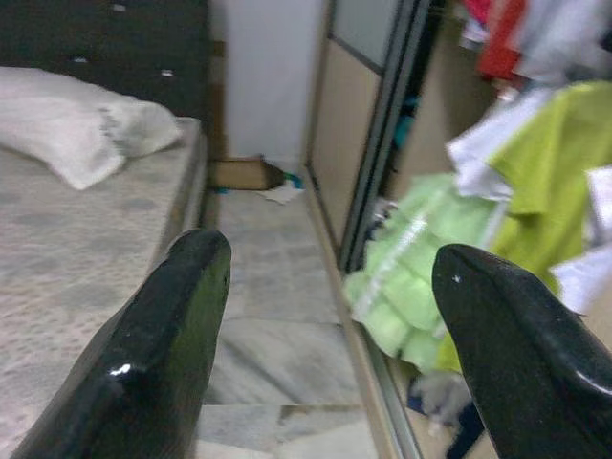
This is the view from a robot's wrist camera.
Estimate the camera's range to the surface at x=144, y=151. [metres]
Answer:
1.051
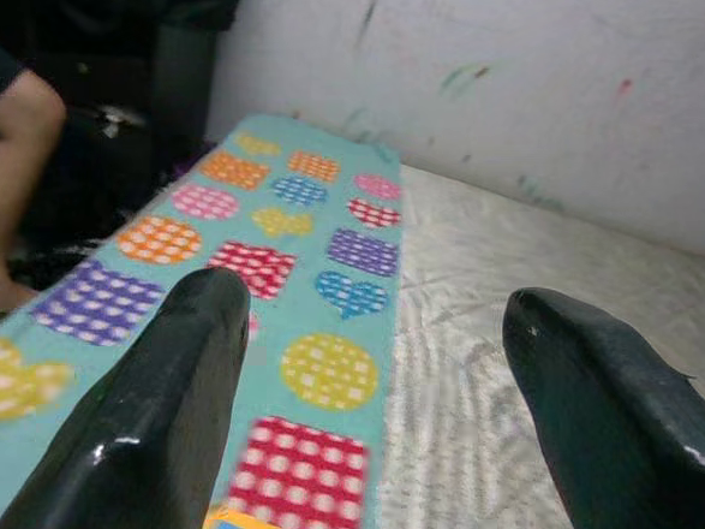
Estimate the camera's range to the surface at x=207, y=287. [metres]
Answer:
0.088
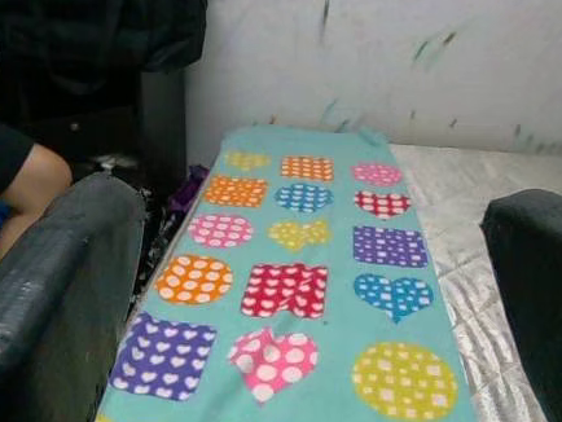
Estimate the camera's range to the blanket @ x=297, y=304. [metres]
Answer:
0.758
